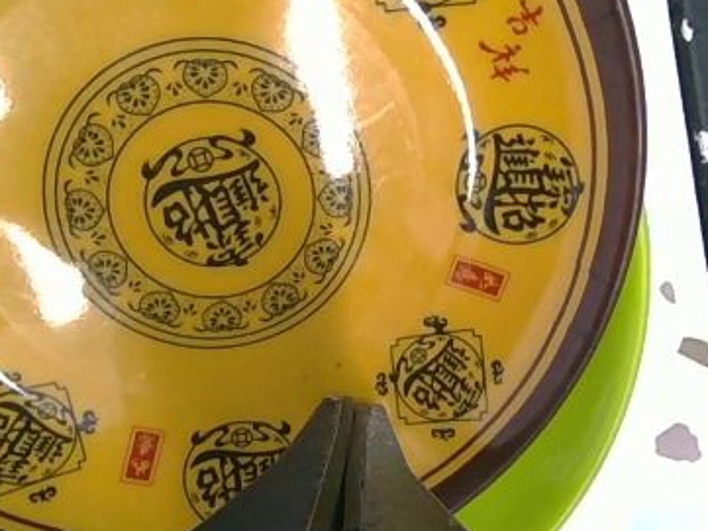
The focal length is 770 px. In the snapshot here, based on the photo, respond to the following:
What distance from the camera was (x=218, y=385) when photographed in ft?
0.47

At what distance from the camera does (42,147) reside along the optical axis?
132 millimetres

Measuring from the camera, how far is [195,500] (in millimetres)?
144

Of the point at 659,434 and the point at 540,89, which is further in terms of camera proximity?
the point at 659,434

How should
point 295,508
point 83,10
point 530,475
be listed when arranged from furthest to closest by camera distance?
1. point 530,475
2. point 83,10
3. point 295,508

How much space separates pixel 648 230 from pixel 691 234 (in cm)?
1.1

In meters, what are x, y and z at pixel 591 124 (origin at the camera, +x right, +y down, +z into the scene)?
(0.041, -0.024, 0.131)

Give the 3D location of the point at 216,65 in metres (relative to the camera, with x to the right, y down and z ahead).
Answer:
(-0.023, -0.033, 0.131)

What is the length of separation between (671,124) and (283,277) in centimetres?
8.7

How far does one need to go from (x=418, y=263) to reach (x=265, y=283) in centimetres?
2.8

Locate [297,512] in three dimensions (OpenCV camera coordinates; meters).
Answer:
(-0.007, 0.029, 0.090)

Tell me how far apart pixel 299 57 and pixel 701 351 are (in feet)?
0.34

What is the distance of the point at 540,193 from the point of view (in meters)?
0.14

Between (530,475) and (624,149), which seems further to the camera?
(530,475)

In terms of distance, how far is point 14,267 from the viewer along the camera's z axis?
0.445 ft

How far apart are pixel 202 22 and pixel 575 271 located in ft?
0.25

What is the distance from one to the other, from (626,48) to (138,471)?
0.378 ft

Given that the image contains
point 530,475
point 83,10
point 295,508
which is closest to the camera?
point 295,508

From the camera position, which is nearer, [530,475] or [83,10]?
[83,10]

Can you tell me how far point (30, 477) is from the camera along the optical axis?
138mm

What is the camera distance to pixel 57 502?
5.49 inches

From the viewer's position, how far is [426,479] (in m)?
0.14

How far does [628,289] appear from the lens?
15.5cm
